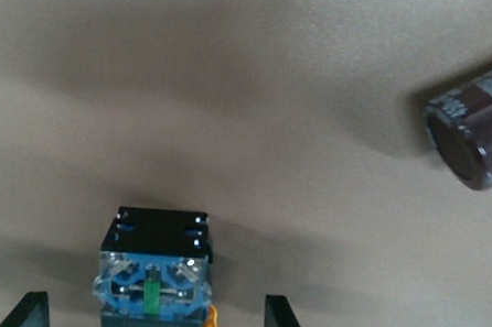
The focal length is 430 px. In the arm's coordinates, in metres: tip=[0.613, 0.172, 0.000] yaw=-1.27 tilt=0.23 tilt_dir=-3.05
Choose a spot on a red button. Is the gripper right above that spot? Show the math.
Red button: pixel (153, 298)
Going straight down, the gripper lands at: (160, 308)
Offset right in the picture ≈ 0.001 m
Offset up in the picture ≈ 0.023 m
Picture right, in the arm's axes = (cos(yaw), sin(yaw)) = (cos(-1.27), sin(-1.27)) = (0.296, -0.955)
Picture up, in the arm's axes = (-sin(yaw), cos(yaw)) = (0.955, 0.296)
Move = offset right * picture right + offset up * picture up = 0.001 * (0.296, -0.955) + 0.023 * (0.955, 0.296) = (0.022, 0.006) m
Goal = tip + move = (0.613, 0.172) + (0.022, 0.006) = (0.635, 0.178) m
Length of the move = sqrt(0.022^2 + 0.006^2) = 0.023 m
Lined up (within 0.02 m)? 0.023 >= 0.02, so no
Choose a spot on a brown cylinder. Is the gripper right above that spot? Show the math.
Brown cylinder: pixel (489, 131)
Going straight down, the gripper lands at: (160, 308)
Offset right in the picture ≈ 0.092 m
Offset up in the picture ≈ 0.078 m
Picture right, in the arm's axes = (cos(yaw), sin(yaw)) = (cos(-1.27), sin(-1.27)) = (0.296, -0.955)
Picture up, in the arm's axes = (-sin(yaw), cos(yaw)) = (0.955, 0.296)
Move = offset right * picture right + offset up * picture up = 0.092 * (0.296, -0.955) + 0.078 * (0.955, 0.296) = (0.102, -0.065) m
Goal = tip + move = (0.613, 0.172) + (0.102, -0.065) = (0.715, 0.107) m
Length of the move = sqrt(0.102^2 + (-0.065)^2) = 0.121 m
Lined up (within 0.02 m)? 0.121 >= 0.02, so no
